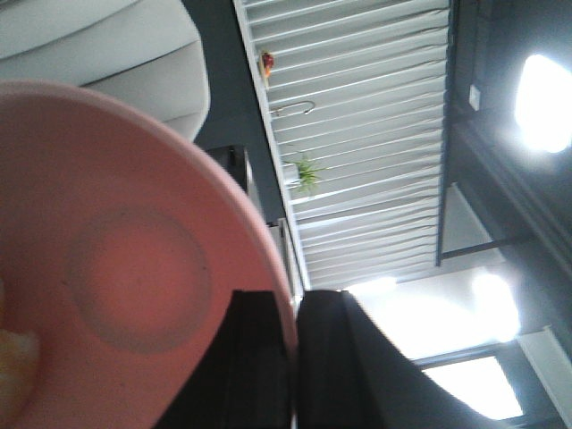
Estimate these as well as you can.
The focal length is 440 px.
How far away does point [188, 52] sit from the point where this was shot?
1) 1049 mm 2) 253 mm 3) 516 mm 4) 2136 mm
1) 1049 mm
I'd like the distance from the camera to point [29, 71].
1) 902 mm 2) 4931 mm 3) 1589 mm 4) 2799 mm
1) 902 mm
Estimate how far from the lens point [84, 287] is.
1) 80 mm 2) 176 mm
2) 176 mm
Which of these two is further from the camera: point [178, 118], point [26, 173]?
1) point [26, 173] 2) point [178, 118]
2) point [178, 118]
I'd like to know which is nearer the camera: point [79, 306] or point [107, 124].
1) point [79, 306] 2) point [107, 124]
2) point [107, 124]
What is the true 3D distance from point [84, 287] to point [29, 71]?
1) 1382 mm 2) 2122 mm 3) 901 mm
3) 901 mm
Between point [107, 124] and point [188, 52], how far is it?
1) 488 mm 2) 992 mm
2) 992 mm
